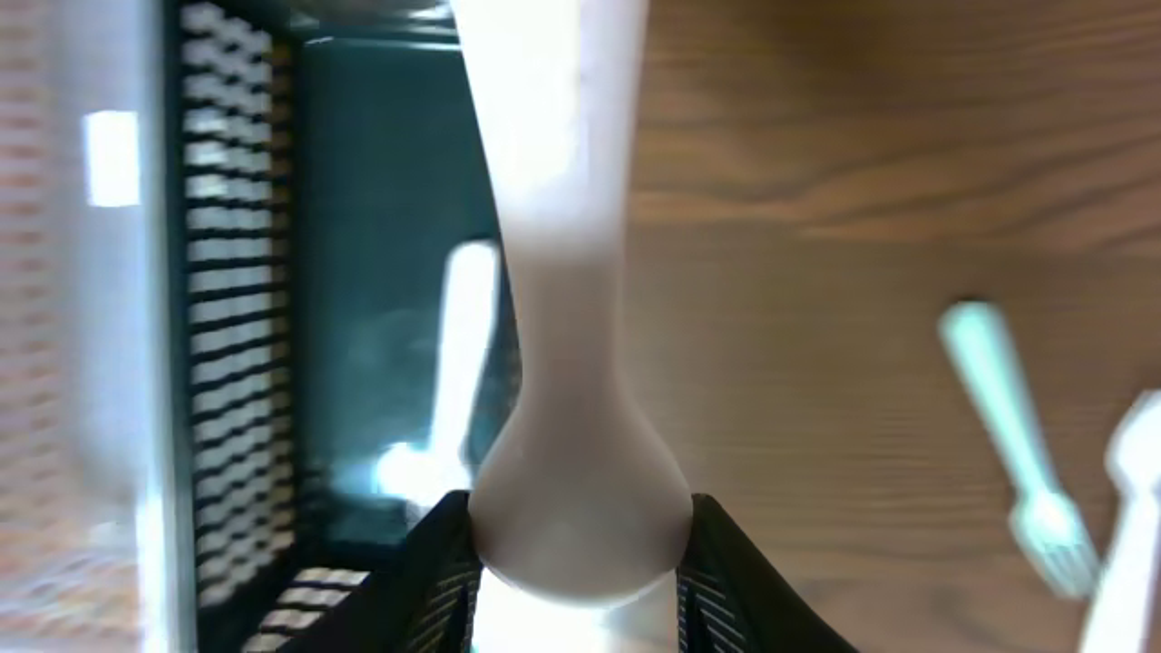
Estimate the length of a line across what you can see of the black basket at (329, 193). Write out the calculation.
True span ≈ 11.3 cm
Opposite edges: (173, 328), (437, 318)
Span in the image = sqrt((437 - 173)^2 + (328 - 318)^2) = 264 px
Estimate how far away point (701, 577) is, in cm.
8.6
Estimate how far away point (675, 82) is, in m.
0.278
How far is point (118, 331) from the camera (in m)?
0.306
